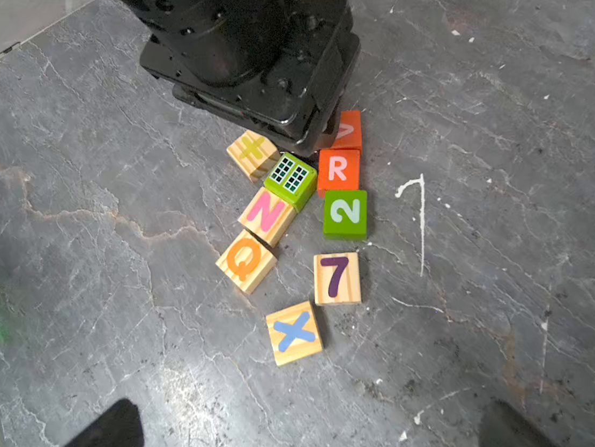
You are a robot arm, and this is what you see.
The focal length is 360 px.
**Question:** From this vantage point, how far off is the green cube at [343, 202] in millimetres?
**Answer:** 247

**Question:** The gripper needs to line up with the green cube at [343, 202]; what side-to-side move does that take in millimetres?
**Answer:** right by 17

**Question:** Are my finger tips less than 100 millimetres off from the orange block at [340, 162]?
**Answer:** no

